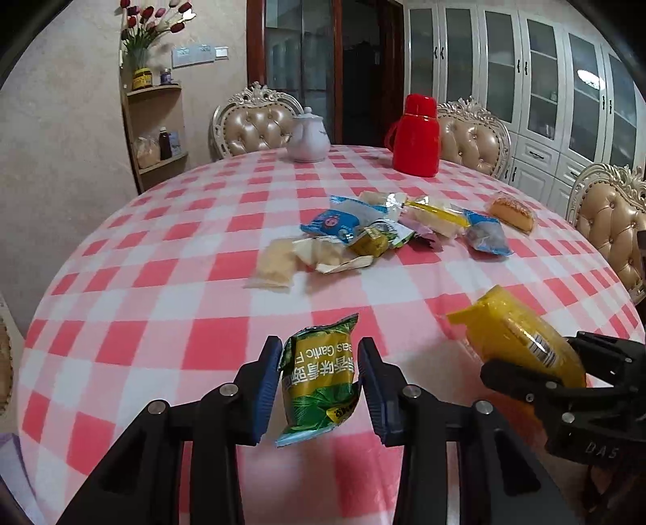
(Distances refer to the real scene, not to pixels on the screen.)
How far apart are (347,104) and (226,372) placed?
2431mm

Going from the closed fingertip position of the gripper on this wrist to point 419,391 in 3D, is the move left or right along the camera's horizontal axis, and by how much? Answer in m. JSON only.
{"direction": "right", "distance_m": 0.034}

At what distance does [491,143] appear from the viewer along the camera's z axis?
862 mm

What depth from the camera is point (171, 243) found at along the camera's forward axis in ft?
1.04

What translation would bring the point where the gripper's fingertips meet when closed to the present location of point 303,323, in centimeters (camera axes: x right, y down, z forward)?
(-1.2, 0.2, 7.5)

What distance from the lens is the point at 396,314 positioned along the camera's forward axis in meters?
0.21

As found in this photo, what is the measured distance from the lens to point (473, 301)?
21.9cm

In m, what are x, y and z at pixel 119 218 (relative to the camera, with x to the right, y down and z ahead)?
(-0.460, -0.140, 0.426)

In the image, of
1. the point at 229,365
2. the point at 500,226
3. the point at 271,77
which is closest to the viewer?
the point at 229,365

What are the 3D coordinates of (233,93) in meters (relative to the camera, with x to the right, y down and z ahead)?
(-0.473, -1.030, 1.042)

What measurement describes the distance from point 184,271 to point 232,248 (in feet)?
0.22

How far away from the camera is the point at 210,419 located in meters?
0.06

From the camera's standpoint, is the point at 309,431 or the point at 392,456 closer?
the point at 309,431

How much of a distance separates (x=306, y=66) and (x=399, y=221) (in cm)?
171.8

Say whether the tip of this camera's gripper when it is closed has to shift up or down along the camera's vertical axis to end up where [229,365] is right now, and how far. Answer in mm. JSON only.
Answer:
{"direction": "down", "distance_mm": 30}

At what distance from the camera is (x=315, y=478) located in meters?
0.11

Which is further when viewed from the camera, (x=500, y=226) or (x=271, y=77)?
(x=271, y=77)

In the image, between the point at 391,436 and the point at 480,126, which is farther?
the point at 480,126

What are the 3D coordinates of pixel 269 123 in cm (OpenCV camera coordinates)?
(-26.8, -84.9, 114.9)

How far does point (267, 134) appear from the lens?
116.3 centimetres

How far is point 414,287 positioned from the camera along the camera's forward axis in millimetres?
238

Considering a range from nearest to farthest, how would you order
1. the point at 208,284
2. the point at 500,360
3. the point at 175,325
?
the point at 500,360, the point at 175,325, the point at 208,284

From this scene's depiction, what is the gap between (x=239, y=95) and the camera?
40.88 inches

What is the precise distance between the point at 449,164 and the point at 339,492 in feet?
3.26

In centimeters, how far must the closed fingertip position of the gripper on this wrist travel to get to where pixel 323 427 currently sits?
5.3

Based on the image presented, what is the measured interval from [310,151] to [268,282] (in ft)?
1.67

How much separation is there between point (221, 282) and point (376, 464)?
0.22m
